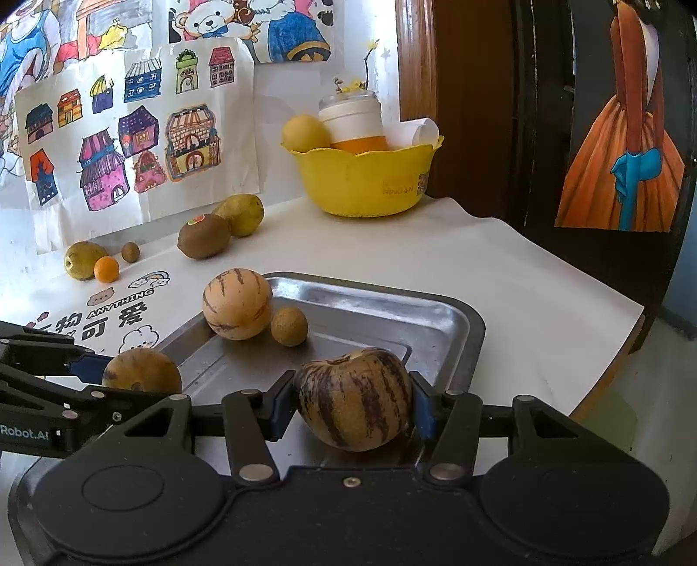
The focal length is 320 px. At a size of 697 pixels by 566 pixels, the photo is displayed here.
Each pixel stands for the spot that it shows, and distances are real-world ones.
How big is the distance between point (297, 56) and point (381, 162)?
0.256 m

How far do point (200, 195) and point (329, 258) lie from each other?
9.67 inches

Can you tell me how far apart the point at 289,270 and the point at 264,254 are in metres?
0.054

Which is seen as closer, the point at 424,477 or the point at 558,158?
the point at 424,477

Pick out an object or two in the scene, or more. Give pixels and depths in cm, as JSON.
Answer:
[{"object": "darker striped melon", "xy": [354, 399], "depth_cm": 10.9}]

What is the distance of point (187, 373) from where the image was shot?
0.202m

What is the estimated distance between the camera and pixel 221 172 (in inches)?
16.79

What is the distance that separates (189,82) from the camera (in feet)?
1.099

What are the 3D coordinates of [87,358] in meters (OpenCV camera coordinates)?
(-0.167, 0.037, 0.153)

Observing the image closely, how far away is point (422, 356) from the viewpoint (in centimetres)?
19.7

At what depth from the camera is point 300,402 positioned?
119mm

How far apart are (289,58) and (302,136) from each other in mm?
184

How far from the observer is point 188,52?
30.6 centimetres

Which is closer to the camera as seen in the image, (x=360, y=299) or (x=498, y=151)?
(x=360, y=299)

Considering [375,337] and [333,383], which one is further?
[375,337]

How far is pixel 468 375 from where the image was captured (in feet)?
0.519

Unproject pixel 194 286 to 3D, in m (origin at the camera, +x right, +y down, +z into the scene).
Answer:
(-0.158, -0.014, 0.301)

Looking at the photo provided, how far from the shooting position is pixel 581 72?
1.357 ft
